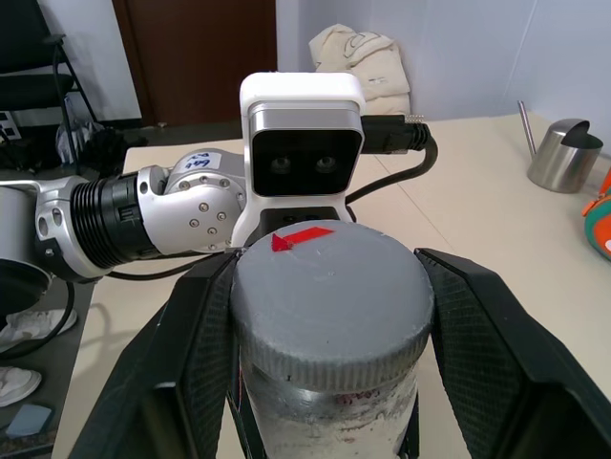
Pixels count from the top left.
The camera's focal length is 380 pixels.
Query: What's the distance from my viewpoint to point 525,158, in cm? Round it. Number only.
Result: 62
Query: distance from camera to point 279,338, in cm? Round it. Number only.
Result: 8
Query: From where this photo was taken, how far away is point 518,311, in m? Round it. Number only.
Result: 0.07
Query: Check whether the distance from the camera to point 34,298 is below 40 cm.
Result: Yep.
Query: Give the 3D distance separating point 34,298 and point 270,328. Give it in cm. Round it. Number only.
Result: 22
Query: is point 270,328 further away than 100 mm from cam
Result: Nope.
